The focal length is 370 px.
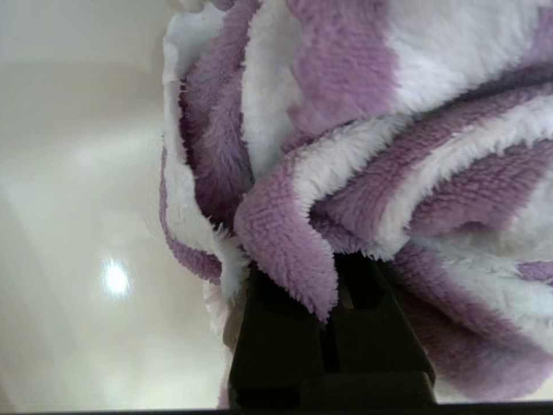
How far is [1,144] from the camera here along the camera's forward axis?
0.151 m

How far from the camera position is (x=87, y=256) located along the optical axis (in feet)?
0.545

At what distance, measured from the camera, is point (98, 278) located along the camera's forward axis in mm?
169

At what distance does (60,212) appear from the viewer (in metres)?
0.161

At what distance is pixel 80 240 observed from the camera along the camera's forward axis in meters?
0.164

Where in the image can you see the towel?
[424, 144]

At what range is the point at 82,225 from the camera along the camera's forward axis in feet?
0.534

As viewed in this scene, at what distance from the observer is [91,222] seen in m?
0.162
